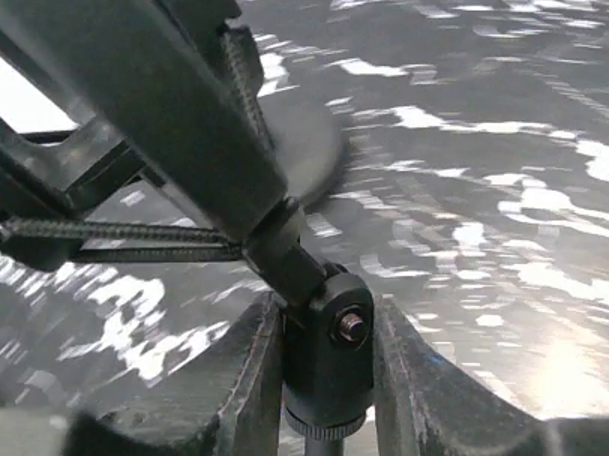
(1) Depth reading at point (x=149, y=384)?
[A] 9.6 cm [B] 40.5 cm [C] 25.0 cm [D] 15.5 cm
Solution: [B] 40.5 cm
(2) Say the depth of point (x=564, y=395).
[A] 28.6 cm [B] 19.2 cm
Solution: [A] 28.6 cm
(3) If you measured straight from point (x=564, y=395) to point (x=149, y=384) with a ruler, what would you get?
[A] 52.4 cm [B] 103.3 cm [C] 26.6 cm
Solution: [C] 26.6 cm
